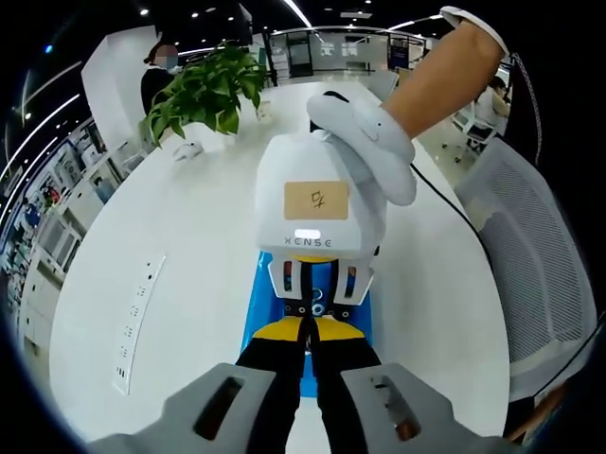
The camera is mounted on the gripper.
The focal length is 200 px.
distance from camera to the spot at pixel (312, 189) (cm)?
7.5 cm

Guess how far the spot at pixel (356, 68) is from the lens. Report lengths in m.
4.568 m

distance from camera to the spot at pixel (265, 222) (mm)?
80 mm

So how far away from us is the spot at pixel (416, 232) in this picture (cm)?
28.6 cm

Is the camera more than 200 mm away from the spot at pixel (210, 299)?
yes

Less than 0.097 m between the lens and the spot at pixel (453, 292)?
no

